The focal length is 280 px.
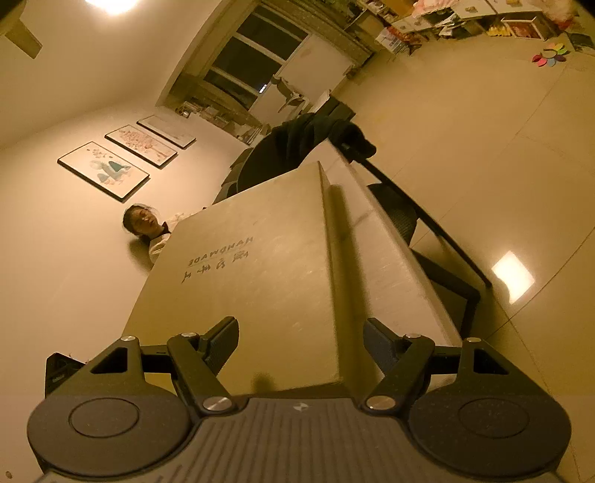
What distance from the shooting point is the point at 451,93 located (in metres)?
1.459

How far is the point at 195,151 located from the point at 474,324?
306.0 cm

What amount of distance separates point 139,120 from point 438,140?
2990 mm

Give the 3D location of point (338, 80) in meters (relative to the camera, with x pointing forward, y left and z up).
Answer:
(3.951, -0.640, 2.988)

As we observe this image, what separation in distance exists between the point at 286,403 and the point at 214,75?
5.204 metres

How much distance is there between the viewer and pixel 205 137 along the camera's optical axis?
3.286m

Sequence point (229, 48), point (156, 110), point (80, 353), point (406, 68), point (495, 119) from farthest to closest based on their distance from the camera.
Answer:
point (229, 48) > point (156, 110) > point (406, 68) > point (495, 119) > point (80, 353)

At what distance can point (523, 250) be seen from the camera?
0.741 m

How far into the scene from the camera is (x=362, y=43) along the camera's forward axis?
346.4 centimetres

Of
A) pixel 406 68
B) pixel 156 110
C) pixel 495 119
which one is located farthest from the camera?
pixel 156 110

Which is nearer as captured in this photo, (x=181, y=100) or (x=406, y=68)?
(x=406, y=68)

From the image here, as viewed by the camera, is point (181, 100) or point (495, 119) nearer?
point (495, 119)

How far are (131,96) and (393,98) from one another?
3129 mm

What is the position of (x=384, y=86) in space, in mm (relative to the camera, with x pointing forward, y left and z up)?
(2497, -907, 1863)

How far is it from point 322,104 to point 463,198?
2.272 m

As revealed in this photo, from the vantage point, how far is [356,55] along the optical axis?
3.595 metres

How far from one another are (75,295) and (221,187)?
5.948 feet

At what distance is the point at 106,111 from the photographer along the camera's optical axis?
218.2cm

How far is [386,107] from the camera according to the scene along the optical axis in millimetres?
2216

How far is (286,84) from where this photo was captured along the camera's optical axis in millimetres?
3701

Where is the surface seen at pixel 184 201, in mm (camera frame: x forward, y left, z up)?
(2105, 950, 467)

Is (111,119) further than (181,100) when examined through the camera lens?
No

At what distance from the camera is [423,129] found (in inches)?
62.67
